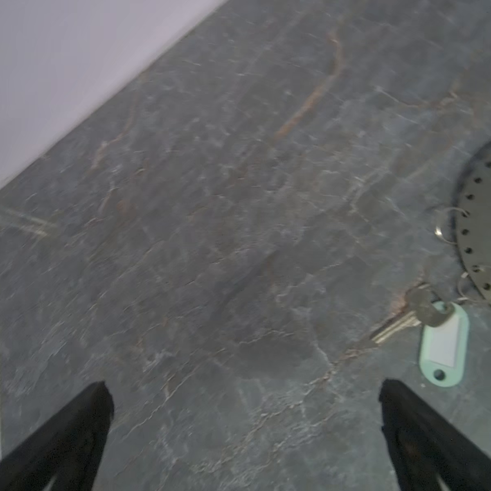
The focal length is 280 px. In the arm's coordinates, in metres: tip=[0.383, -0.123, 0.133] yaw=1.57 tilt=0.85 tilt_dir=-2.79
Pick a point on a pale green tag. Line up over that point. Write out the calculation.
Pale green tag: pixel (445, 340)
Where the gripper would land: (300, 365)
Offset right in the picture ≈ 0.093 m
Offset up in the picture ≈ 0.016 m
Picture right, in the arm's axes = (cos(yaw), sin(yaw)) = (cos(1.57), sin(1.57)) = (0.001, 1.000)
Picture up, in the arm's axes = (-sin(yaw), cos(yaw)) = (-1.000, 0.001)
Move = offset right · picture right + offset up · picture up = 0.093 · (0.001, 1.000) + 0.016 · (-1.000, 0.001) = (-0.016, 0.093) m
New position = tip + move = (0.383, -0.123) + (-0.016, 0.093) = (0.367, -0.030) m
Length of the move = √((-0.016)² + 0.093²) = 0.094 m
Lined up already (within 0.02 m)? 0.094 ≥ 0.02, so no
